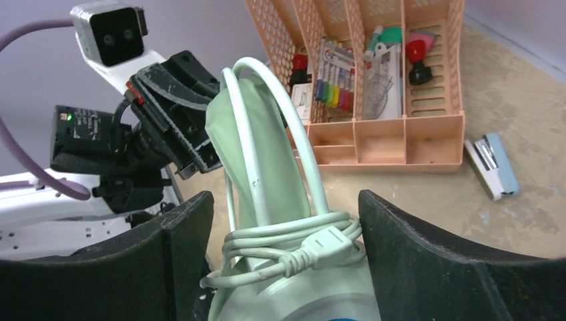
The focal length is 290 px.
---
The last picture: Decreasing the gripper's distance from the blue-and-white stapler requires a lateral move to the right.
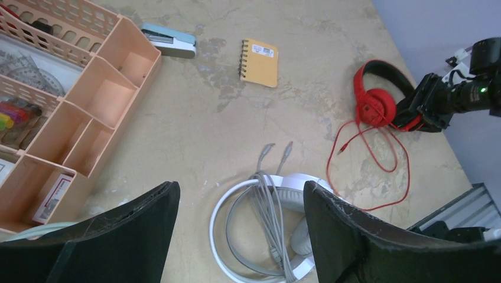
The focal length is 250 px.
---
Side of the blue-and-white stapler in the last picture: left.
